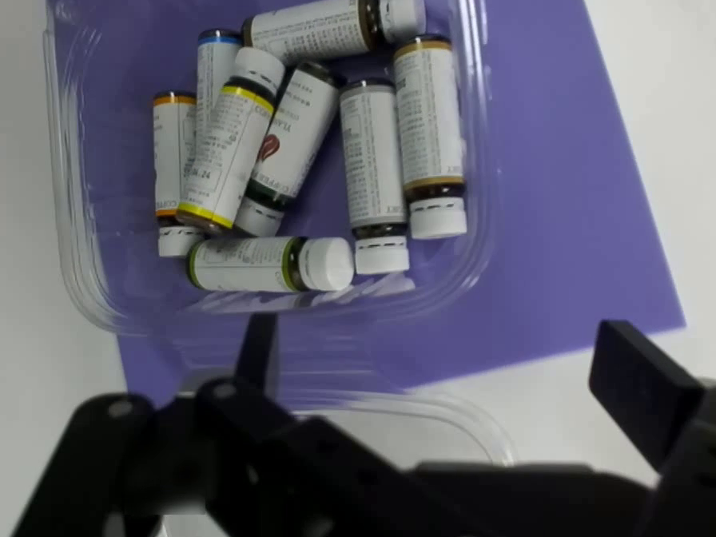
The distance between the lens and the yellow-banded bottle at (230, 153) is 24.1 centimeters.
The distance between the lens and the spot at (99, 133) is 31.7 centimeters.
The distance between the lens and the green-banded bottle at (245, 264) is 24.9 centimeters.
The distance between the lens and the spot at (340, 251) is 23.6 centimeters.
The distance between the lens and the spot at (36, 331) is 33.6 centimeters.
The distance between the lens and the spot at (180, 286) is 29.3 centimeters.
